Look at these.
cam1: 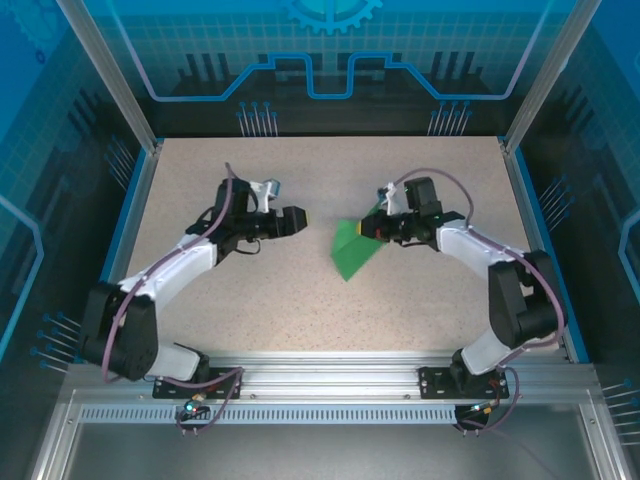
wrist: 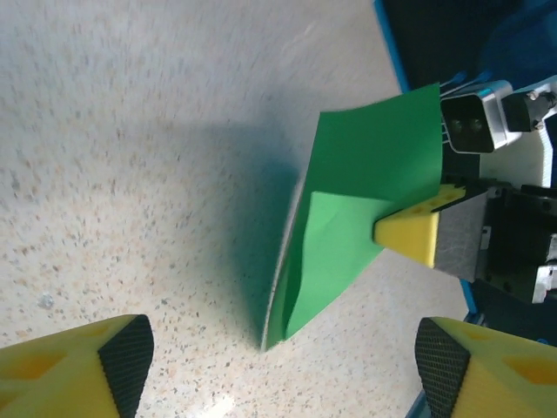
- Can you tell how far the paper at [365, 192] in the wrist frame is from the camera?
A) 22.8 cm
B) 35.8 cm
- A
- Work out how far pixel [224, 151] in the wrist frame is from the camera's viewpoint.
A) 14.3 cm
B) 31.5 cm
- B
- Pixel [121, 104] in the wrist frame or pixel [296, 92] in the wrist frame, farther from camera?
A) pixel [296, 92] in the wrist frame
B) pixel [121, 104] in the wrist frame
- A
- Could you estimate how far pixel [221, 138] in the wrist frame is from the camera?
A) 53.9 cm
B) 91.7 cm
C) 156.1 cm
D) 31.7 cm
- D
